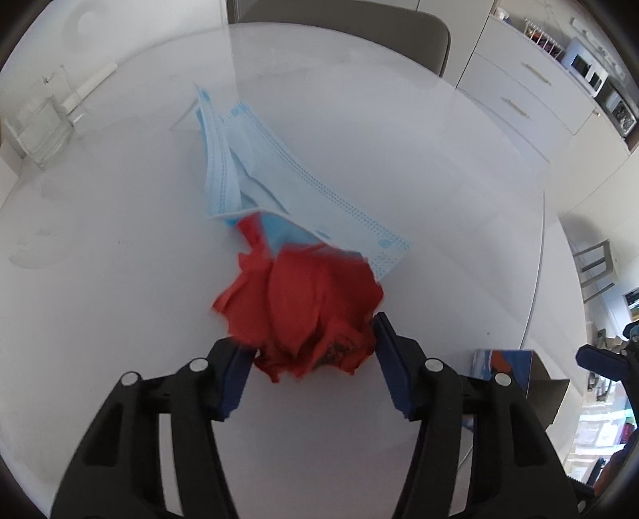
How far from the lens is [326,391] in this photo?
4.49 inches

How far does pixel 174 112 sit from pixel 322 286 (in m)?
0.238

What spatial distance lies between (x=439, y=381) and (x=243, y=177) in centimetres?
16.0

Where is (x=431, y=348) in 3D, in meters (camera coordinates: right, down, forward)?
(0.067, 0.051, 0.125)

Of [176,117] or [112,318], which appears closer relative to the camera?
[112,318]

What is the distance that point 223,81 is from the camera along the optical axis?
0.210m

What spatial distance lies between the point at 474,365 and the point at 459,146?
196 millimetres

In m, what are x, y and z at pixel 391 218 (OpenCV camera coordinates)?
(0.049, -0.027, 0.154)

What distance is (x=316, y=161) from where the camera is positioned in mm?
167

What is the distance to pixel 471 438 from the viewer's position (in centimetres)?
10.2

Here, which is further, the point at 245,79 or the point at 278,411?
the point at 245,79

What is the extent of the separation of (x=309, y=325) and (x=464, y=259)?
124 mm

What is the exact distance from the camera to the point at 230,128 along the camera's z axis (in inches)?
6.48

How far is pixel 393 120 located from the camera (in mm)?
195

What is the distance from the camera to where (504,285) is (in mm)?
143

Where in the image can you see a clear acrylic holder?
(39, 123)

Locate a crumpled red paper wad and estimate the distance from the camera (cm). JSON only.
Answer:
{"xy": [302, 316], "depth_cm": 8.3}

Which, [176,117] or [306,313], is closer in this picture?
[306,313]

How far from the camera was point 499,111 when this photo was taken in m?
1.006
